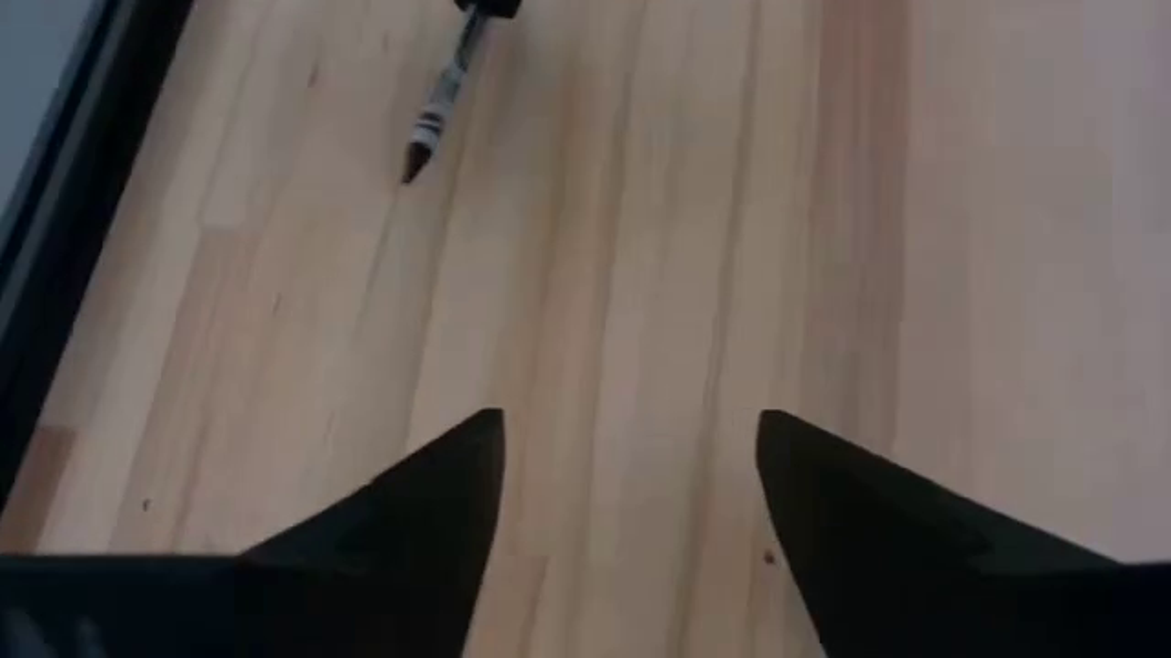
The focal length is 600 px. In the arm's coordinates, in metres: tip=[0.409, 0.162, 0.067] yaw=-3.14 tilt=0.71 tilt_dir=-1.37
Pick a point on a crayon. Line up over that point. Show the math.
Crayon: pixel (436, 112)
Where the gripper would land: (664, 475)
Gap right in the image: about -0.071 m
Gap up in the image: about 0.120 m
Image right, in the arm's axes = (cos(yaw), sin(yaw)) = (cos(-3.14), sin(-3.14)) = (-1.000, -0.002)
Image up, in the arm's axes = (-sin(yaw), cos(yaw)) = (0.002, -1.000)
Move = gap right * image right + gap up * image up = -0.071 * (-1.000, -0.002) + 0.120 * (0.002, -1.000) = (0.071, -0.120) m
Goal = tip + move = (0.409, 0.162) + (0.071, -0.120) = (0.480, 0.042) m
Distance to move = sqrt(0.071^2 + (-0.120)^2) = 0.139 m
Already lined up (within 0.02 m)? 0.139 >= 0.02, so no
